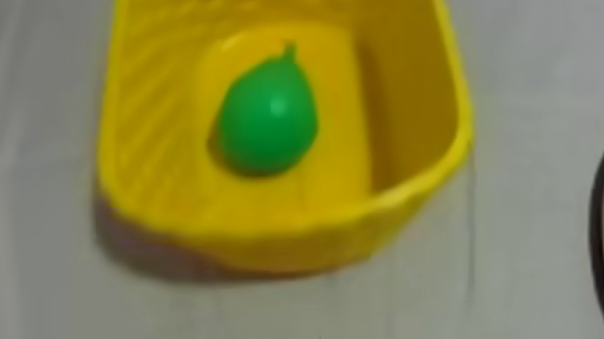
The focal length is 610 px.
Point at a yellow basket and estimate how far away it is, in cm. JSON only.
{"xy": [288, 236], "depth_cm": 27.6}
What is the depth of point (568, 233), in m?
0.39
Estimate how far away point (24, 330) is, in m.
0.37
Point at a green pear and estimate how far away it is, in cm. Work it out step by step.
Pixel: (265, 110)
Edge pixels: (247, 72), (285, 170)
Span in pixels = sqrt((285 - 247)^2 + (170 - 72)^2) = 105 px
Real span: about 6.8 cm
Depth = focal length * real span / span in pixels = 610 * 6.8 / 105 = 39.5 cm
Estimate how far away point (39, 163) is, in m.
0.41
